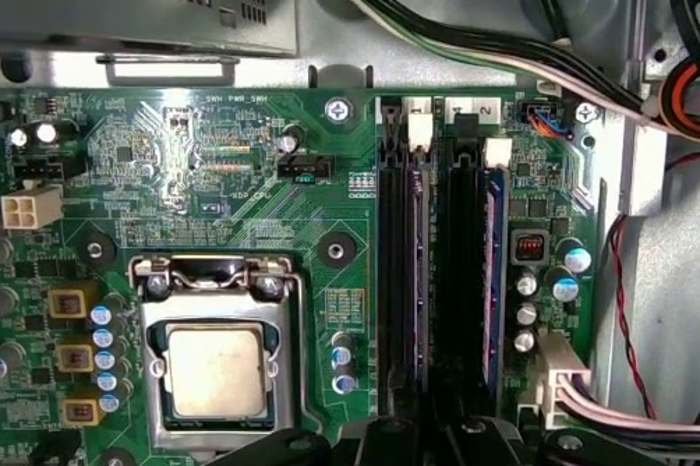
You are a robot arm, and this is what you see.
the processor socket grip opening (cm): 3.0
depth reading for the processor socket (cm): 17.1
